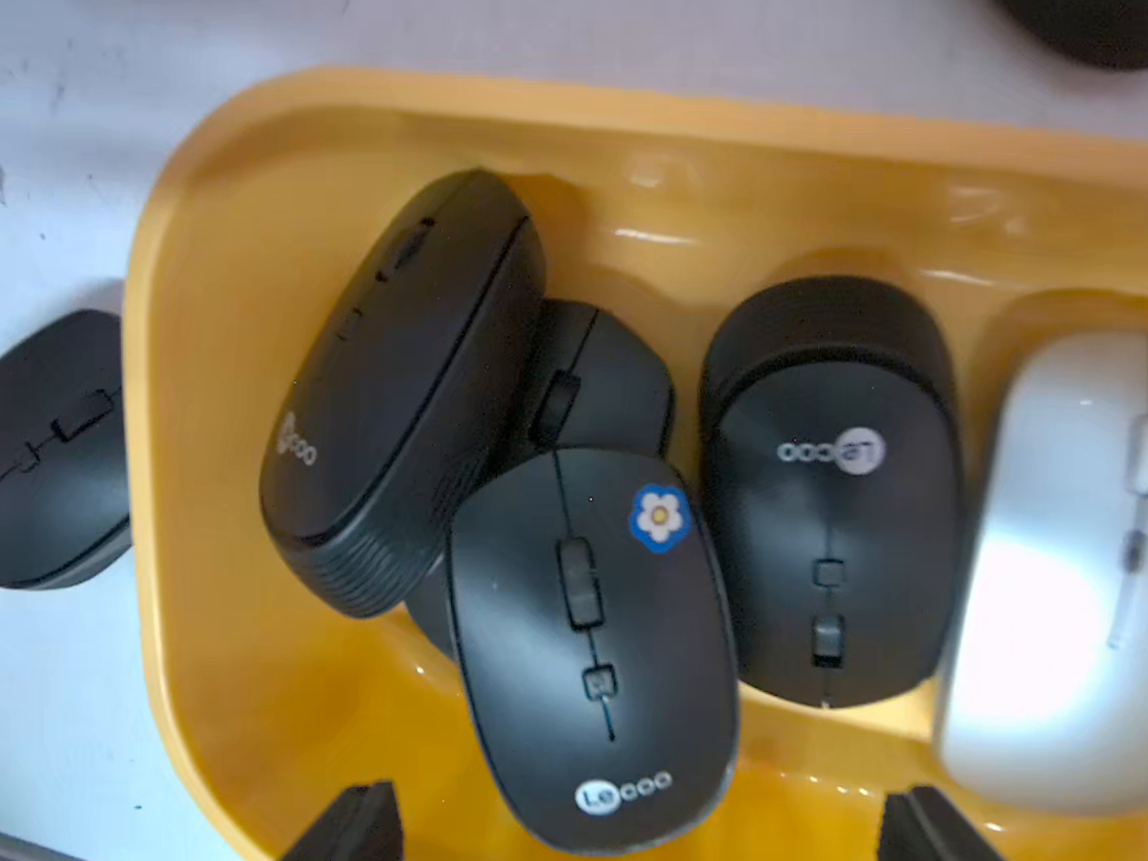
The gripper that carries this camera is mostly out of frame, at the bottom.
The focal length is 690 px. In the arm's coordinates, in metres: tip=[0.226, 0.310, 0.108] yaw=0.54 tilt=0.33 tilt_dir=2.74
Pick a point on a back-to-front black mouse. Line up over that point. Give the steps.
Back-to-front black mouse: at (831, 495)
Spot straight below the gripper: (711, 645)
Error right in the image ~ 0.024 m
Error up in the image ~ 0.029 m
Image right, in the arm's axes = (cos(yaw), sin(yaw)) = (cos(0.54), sin(0.54)) = (0.858, 0.514)
Image up, in the arm's axes = (-sin(yaw), cos(yaw)) = (-0.514, 0.858)
Move = error right * image right + error up * image up = 0.024 * (0.858, 0.514) + 0.029 * (-0.514, 0.858) = (0.006, 0.037) m
Target = tip + move = (0.226, 0.310) + (0.006, 0.037) = (0.232, 0.347) m
Length of the move = sqrt(0.006**2 + 0.037**2) = 0.037 m
Lined up already (within 0.02 m)? 0.037 >= 0.02, so no
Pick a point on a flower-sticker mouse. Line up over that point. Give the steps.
Flower-sticker mouse: at (592, 644)
Spot straight below the gripper: (711, 645)
Error right in the image ~ -0.024 m
Error up in the image ~ 0.001 m
Image right, in the arm's axes = (cos(yaw), sin(yaw)) = (cos(0.54), sin(0.54)) = (0.858, 0.514)
Image up, in the arm's axes = (-sin(yaw), cos(yaw)) = (-0.514, 0.858)
Move = error right * image right + error up * image up = -0.024 * (0.858, 0.514) + 0.001 * (-0.514, 0.858) = (-0.021, -0.011) m
Target = tip + move = (0.226, 0.310) + (-0.021, -0.011) = (0.205, 0.299) m
Length of the move = sqrt((-0.021)**2 + (-0.011)**2) = 0.024 m
Lined up already (within 0.02 m)? 0.024 >= 0.02, so no
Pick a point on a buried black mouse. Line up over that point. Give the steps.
Buried black mouse: at (598, 377)
Spot straight below the gripper: (711, 645)
Error right in the image ~ -0.030 m
Error up in the image ~ 0.049 m
Image right, in the arm's axes = (cos(yaw), sin(yaw)) = (cos(0.54), sin(0.54)) = (0.858, 0.514)
Image up, in the arm's axes = (-sin(yaw), cos(yaw)) = (-0.514, 0.858)
Move = error right * image right + error up * image up = -0.030 * (0.858, 0.514) + 0.049 * (-0.514, 0.858) = (-0.051, 0.027) m
Target = tip + move = (0.226, 0.310) + (-0.051, 0.027) = (0.175, 0.337) m
Length of the move = sqrt((-0.051)**2 + 0.027**2) = 0.058 m
Lined up already (within 0.02 m)? 0.058 >= 0.02, so no
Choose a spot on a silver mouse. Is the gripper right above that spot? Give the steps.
Silver mouse: at (1108, 569)
Spot straight below the gripper: (711, 645)
Error right in the image ~ 0.081 m
Error up in the image ~ 0.015 m
Image right, in the arm's axes = (cos(yaw), sin(yaw)) = (cos(0.54), sin(0.54)) = (0.858, 0.514)
Image up, in the arm's axes = (-sin(yaw), cos(yaw)) = (-0.514, 0.858)
Move = error right * image right + error up * image up = 0.081 * (0.858, 0.514) + 0.015 * (-0.514, 0.858) = (0.062, 0.055) m
Target = tip + move = (0.226, 0.310) + (0.062, 0.055) = (0.288, 0.365) m
Length of the move = sqrt(0.062**2 + 0.055**2) = 0.083 m
Lined up (within 0.02 m)? 0.083 >= 0.02, so no
